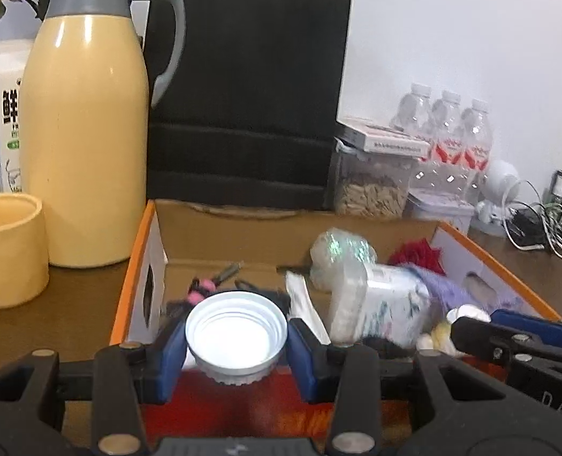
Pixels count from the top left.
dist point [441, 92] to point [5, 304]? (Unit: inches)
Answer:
27.2 inches
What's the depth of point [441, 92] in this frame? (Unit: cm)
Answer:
62.6 centimeters
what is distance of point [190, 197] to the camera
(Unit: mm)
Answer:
514 millimeters
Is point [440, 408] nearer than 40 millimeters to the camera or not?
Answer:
No
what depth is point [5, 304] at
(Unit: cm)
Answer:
28.3 centimeters
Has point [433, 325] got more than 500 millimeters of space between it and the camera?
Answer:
No
